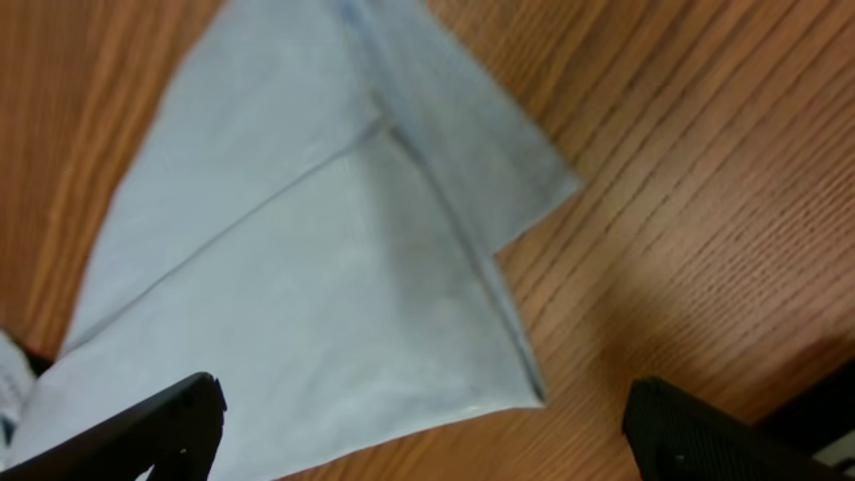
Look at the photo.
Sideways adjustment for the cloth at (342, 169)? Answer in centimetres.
left by 3.6 cm

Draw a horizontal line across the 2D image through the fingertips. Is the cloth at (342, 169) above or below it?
above

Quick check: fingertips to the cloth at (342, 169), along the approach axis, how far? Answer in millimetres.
115 mm

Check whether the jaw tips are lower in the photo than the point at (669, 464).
no

